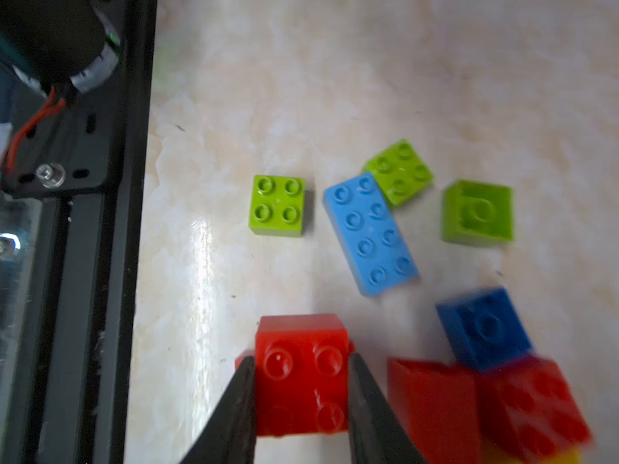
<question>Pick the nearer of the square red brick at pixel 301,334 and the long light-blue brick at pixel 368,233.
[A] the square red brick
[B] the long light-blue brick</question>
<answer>A</answer>
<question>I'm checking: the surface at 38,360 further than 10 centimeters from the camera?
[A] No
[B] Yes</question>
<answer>B</answer>
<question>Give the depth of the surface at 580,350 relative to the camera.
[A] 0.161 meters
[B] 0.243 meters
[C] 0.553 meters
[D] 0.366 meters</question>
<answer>A</answer>
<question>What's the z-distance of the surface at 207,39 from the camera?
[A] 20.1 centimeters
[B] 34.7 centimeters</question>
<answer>A</answer>
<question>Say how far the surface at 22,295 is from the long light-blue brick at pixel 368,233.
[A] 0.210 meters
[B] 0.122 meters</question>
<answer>A</answer>
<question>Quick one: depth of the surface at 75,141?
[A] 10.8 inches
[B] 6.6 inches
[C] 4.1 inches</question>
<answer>B</answer>
